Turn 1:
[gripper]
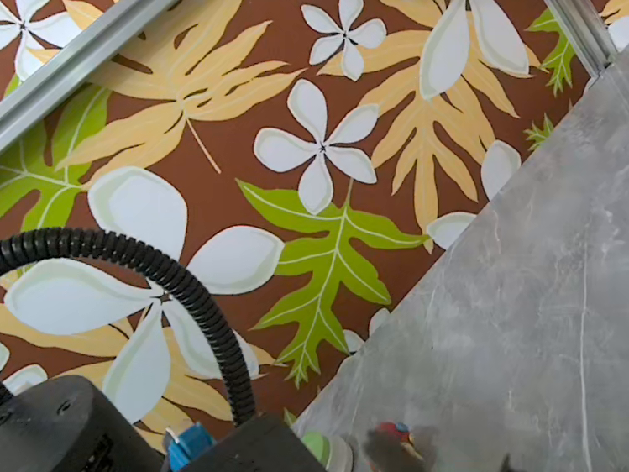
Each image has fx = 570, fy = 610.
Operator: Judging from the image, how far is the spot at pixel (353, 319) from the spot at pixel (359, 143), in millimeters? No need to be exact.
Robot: 212 mm
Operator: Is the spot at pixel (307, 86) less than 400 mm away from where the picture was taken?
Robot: no
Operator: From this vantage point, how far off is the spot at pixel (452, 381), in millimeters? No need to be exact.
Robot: 516 mm
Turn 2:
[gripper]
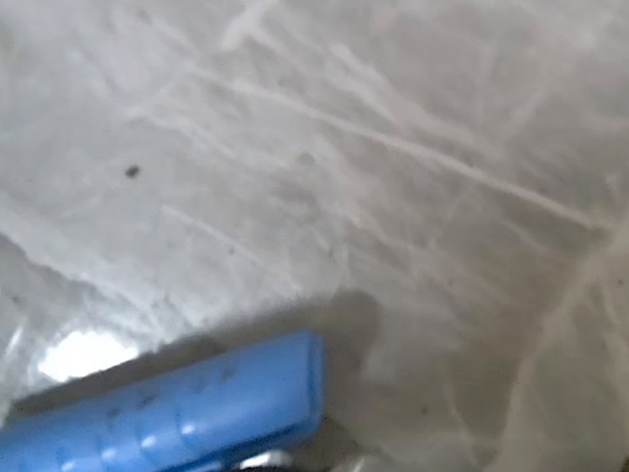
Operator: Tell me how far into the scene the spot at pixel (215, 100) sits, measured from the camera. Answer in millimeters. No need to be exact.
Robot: 92 mm
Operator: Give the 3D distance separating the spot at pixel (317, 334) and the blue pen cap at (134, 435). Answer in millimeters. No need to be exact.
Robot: 29 mm
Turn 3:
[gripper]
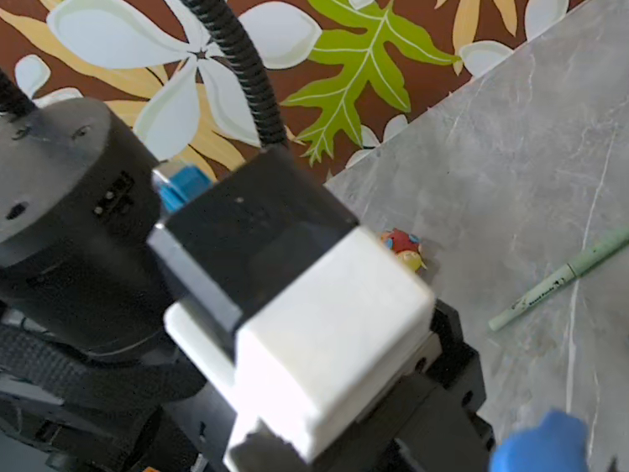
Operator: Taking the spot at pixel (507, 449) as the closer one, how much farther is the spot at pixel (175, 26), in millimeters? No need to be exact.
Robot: 579 mm
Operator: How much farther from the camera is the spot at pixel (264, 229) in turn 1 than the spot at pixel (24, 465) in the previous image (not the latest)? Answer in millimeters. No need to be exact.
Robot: 595 mm
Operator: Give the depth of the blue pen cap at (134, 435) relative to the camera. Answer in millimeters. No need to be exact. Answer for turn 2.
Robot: 94 mm
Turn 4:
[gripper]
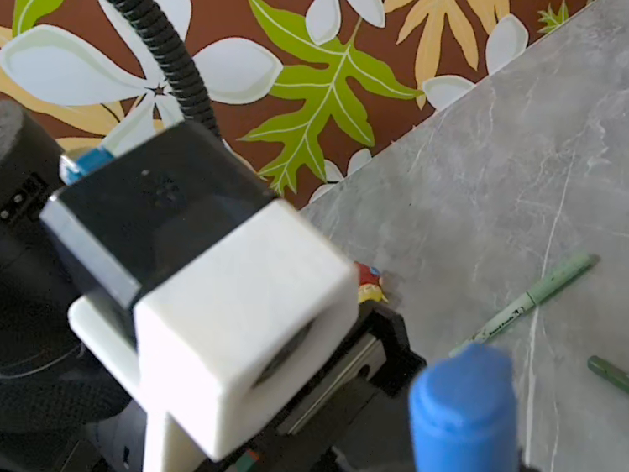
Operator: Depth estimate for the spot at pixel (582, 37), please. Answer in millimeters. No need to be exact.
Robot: 610 mm
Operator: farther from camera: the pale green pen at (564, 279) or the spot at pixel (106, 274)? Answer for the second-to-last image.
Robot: the pale green pen at (564, 279)
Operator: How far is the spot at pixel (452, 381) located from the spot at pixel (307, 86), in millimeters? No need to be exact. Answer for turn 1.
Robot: 352 mm
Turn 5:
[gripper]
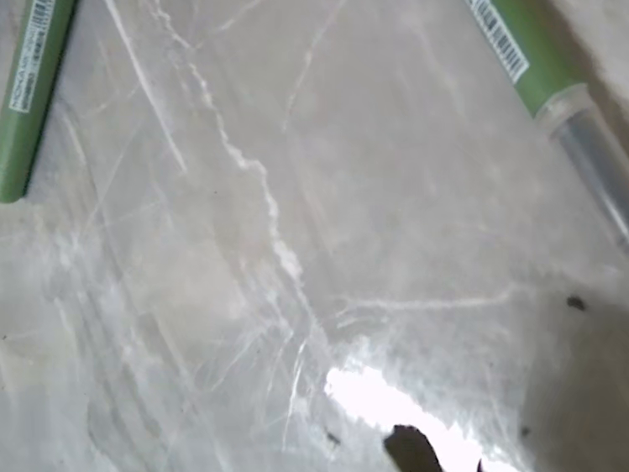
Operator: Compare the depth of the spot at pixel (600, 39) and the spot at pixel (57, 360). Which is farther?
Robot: the spot at pixel (57, 360)
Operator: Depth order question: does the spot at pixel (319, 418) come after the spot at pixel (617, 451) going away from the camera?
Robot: yes
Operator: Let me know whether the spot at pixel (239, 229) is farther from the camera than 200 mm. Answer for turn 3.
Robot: no
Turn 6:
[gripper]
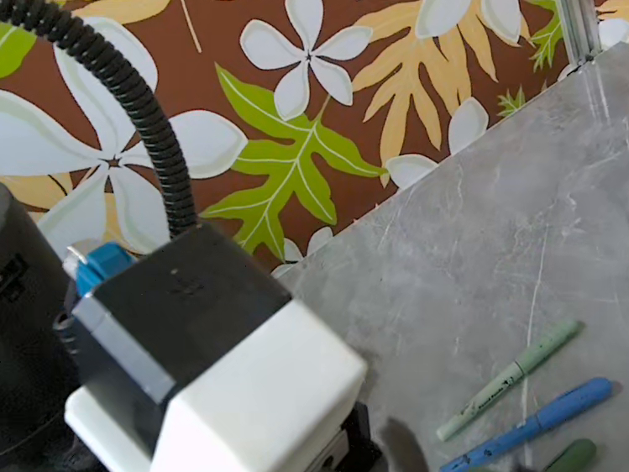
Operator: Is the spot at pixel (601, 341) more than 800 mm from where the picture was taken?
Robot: no
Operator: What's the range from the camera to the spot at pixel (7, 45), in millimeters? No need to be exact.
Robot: 588 mm
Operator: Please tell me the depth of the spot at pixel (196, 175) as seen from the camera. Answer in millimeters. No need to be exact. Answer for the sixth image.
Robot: 692 mm
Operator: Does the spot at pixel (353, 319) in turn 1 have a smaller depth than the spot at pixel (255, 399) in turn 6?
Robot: no
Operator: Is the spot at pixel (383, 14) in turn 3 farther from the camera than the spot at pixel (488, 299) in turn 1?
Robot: yes
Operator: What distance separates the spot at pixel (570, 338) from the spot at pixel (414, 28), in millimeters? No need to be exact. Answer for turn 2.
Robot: 53 mm
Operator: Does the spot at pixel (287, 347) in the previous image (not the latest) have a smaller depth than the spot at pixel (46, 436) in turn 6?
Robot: yes
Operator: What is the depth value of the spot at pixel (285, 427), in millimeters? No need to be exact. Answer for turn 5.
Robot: 150 mm
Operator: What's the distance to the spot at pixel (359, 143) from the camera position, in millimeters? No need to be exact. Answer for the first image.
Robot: 695 mm
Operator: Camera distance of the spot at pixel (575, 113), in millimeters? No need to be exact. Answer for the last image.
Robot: 636 mm
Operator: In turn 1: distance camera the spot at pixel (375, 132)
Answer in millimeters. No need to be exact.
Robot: 696 mm
